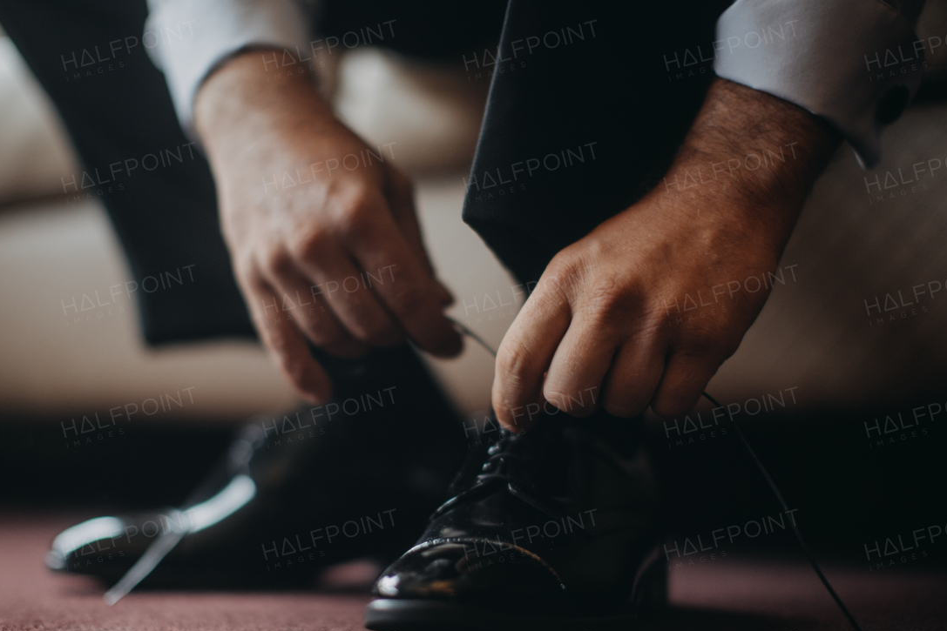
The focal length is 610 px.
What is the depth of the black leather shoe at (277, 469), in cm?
53.2
